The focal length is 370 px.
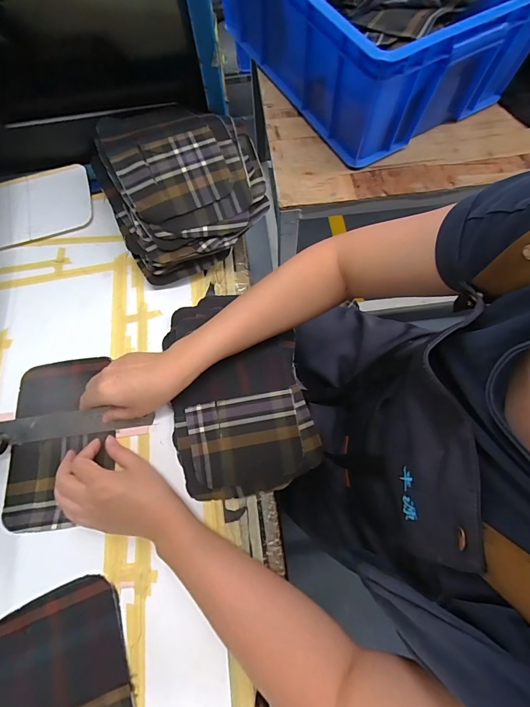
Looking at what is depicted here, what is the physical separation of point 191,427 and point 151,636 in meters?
0.208

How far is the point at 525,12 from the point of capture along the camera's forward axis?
0.472 m

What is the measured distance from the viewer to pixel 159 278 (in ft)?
1.653

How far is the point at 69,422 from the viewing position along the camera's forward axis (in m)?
0.472

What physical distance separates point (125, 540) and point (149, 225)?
1.228ft

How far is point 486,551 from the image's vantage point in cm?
24.9

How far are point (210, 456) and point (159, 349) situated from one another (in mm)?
156

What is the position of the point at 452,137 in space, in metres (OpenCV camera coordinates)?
(0.341, -0.402, 0.624)

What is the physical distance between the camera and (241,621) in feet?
1.228

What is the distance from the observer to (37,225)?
0.553 metres

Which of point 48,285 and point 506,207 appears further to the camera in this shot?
point 48,285

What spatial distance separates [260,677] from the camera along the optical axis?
368 mm

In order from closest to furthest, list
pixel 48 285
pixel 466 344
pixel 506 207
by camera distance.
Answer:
pixel 506 207 < pixel 466 344 < pixel 48 285

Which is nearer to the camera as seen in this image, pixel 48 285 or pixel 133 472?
pixel 133 472

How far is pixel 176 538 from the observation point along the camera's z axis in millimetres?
401

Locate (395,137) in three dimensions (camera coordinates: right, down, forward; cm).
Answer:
(22.4, -37.7, 58.7)

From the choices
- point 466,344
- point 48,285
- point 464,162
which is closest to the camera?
point 466,344

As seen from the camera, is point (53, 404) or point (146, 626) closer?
point (146, 626)

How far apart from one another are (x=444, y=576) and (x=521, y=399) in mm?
132

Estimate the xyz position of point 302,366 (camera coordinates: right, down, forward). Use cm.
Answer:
(6.1, 1.3, 62.2)

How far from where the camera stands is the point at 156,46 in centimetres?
58.0

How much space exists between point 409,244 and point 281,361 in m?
0.222

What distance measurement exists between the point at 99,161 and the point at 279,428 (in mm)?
416
